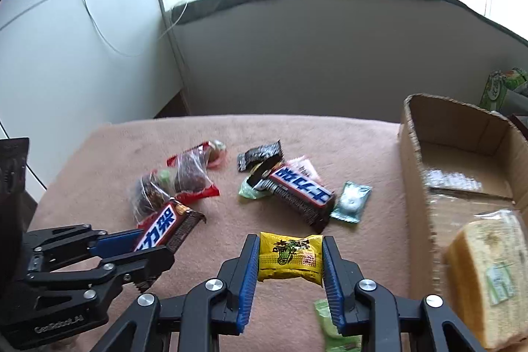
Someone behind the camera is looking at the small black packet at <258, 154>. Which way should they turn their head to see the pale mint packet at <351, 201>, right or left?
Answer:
right
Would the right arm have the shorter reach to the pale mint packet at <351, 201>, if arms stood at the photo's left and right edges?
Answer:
yes
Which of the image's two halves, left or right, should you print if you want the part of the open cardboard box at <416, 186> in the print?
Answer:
right
